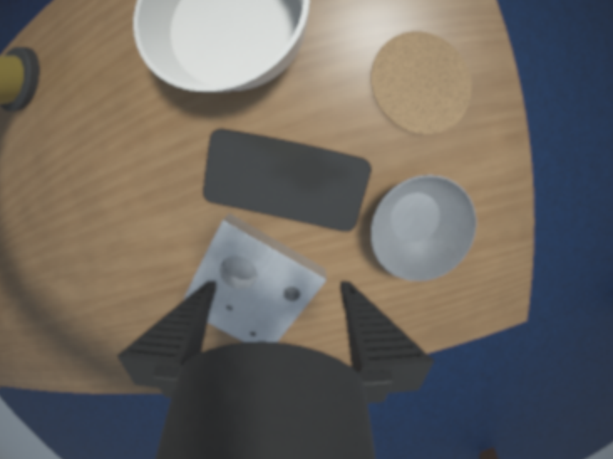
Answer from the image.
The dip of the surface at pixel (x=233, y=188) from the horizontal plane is 0 deg.
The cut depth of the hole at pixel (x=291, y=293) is 16 mm.
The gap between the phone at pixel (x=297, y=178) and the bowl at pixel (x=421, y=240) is 21 mm.
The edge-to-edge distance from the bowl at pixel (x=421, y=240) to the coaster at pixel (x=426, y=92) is 45 mm.
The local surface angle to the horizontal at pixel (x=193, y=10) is 0 deg.
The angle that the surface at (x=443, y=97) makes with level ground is 0 deg.
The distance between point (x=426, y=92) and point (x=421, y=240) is 153 mm.
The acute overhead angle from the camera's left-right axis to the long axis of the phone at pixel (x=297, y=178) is 13 deg.
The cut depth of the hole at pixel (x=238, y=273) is 20 mm.
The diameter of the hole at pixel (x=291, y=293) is 19 mm.
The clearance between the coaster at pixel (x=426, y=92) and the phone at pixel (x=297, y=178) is 46 mm.
